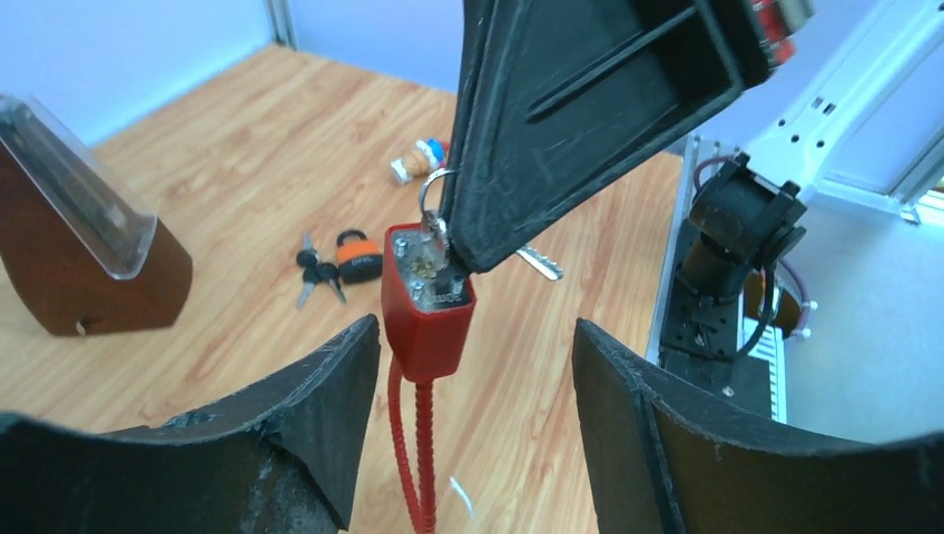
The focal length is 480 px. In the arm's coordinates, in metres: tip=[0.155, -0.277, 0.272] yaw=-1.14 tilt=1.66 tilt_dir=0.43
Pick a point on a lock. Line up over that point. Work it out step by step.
Lock: pixel (359, 253)
Where the gripper would land: (476, 327)
Gap right in the picture ≈ -0.111 m
Gap up in the picture ≈ 0.260 m
Picture right, in the arm's axes = (cos(yaw), sin(yaw)) = (cos(-1.14), sin(-1.14)) = (0.418, -0.909)
Picture up, in the arm's axes = (-sin(yaw), cos(yaw)) = (0.909, 0.418)
Move = gap right · picture right + gap up · picture up = -0.111 · (0.418, -0.909) + 0.260 · (0.909, 0.418) = (0.190, 0.210) m
New position = tip + move = (0.155, -0.277) + (0.190, 0.210) = (0.345, -0.067) m
Length of the move = √(0.190² + 0.210²) = 0.283 m
Already lined up (within 0.02 m)? 0.283 ≥ 0.02, so no
